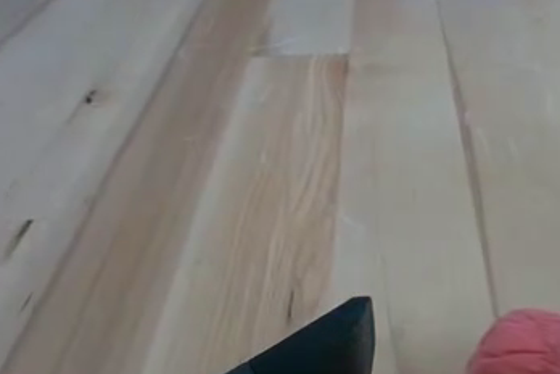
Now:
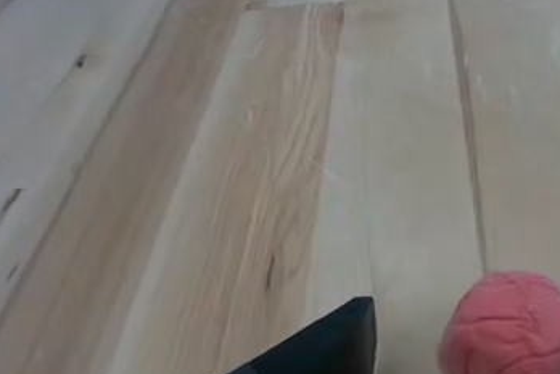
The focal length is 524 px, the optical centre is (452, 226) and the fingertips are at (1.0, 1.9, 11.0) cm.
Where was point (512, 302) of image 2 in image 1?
[534, 337]
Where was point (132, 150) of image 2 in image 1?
[147, 186]
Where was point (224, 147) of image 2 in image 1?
[238, 186]
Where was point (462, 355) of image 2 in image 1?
out of view
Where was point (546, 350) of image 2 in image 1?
out of view
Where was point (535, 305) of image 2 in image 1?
[554, 340]
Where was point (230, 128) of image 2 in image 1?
[244, 168]
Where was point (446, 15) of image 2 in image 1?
[446, 71]
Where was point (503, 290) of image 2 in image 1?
[525, 326]
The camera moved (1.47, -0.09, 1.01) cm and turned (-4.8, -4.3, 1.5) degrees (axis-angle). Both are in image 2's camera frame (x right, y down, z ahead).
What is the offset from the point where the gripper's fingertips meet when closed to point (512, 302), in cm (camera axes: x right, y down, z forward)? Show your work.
Same point in image 1: (534, 337)
Lens distortion: small
Without the rotation = (534, 337) rotated by (4.8, 4.3, -1.5) degrees = (576, 290)
Shift in x = 576 - 512 = 64 px
Pixels from centre = 576 - 452 = 124 px
Depth = (focal length * move right - pixels from centre * move ahead) / shift = (524 * 1.47 - 124 * 1.01) / 64 = (770.28 - 125.24) / 64 = 645.04 / 64 = 10.1 cm
Right of the camera = (x - centre x) * depth / focal length = (512 - 452) * 10.1 / 524 = 1.2 cm
Down from the camera = (y - centre y) * depth / focal length = (302 - 226) * 10.1 / 524 = 1.5 cm
From the fingertips = (right, down, depth) - fingertips = (1.2, 1.5, 10.1) - (1.0, 1.9, 11.0) = (0.2, -0.4, -0.9) cm
Between the fingers? yes
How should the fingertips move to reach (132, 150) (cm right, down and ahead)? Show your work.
Same point in image 1: (147, 186)
Lens distortion: small
Without the rotation = (147, 186) rotated by (4.8, 4.3, -1.5) degrees = (194, 151)
Shift in x = 194 - 132 = 62 px
Pixels from centre = 194 - 452 = -258 px
Depth = (focal length * move right - pixels from centre * move ahead) / shift = (524 * 1.47 - (-258) * 1.01) / 62 = (770.28 - (-260.58)) / 62 = 1030.86 / 62 = 16.6 cm
Right of the camera ~ -10.3 cm
Down from the camera ~ -2.4 cm
From the fingertips = (right, down, depth) - fingertips = (-10.3, -2.4, 16.6) - (1.0, 1.9, 11.0) = (-11.3, -4.3, 5.6) cm
Between the fingers? no
